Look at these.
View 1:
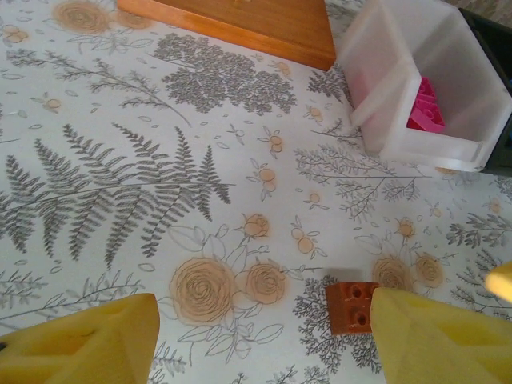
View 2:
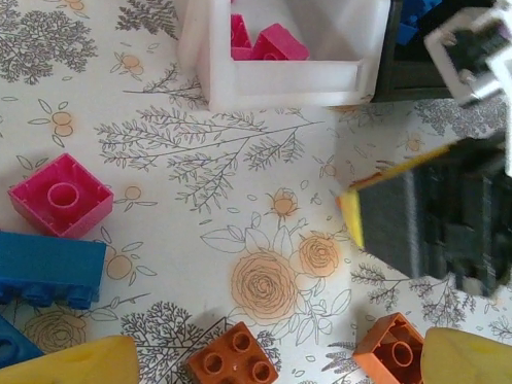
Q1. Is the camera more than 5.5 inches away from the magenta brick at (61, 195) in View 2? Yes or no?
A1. Yes

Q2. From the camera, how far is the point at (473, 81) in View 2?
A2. 6.8 inches

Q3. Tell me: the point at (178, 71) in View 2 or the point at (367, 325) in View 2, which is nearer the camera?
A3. The point at (367, 325) in View 2

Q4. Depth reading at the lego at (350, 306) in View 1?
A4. 7.7 inches

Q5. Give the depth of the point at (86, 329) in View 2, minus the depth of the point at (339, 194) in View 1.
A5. -3.0 inches

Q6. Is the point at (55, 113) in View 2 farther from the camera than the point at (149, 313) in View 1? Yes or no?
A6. Yes

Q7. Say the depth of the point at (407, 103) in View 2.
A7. 13.5 inches

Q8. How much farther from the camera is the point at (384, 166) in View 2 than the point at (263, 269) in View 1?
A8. 3.6 inches

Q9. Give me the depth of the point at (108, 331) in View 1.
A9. 2.7 inches

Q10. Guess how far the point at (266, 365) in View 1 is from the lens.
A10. 7.2 inches

